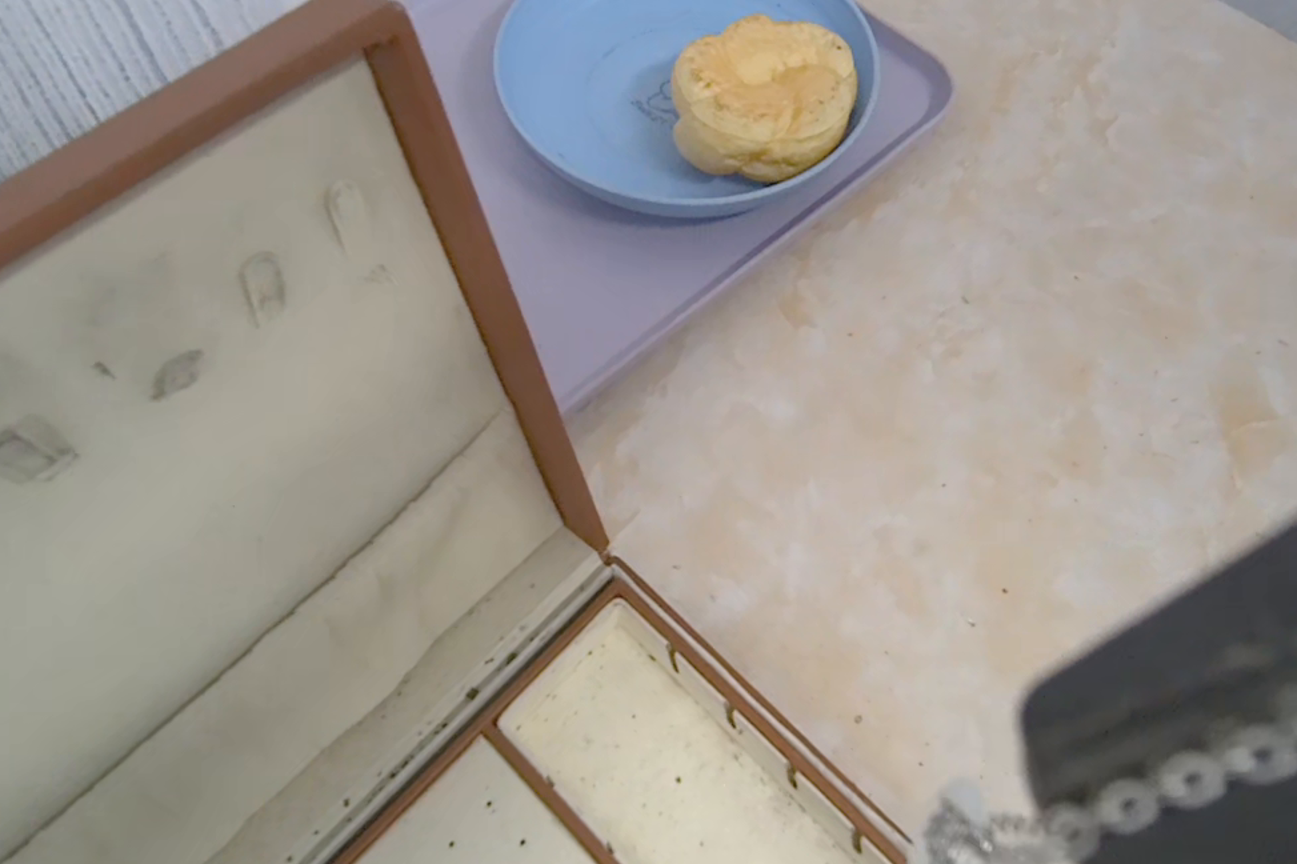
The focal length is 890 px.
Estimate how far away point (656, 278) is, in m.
0.422
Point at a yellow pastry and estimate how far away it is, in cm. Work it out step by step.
Location: (761, 83)
Edge pixels: (672, 84), (851, 114)
Span in pixels = sqrt((851 - 672)^2 + (114 - 84)^2) = 181 px
Real span ≈ 8.7 cm
Depth = focal length * real span / span in pixels = 890 * 8.7 / 181 = 42.8 cm
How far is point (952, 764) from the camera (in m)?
0.322
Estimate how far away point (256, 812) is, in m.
0.257
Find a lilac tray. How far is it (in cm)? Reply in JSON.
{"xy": [611, 278], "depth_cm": 42.2}
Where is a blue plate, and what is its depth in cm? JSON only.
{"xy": [601, 22], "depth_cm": 50.9}
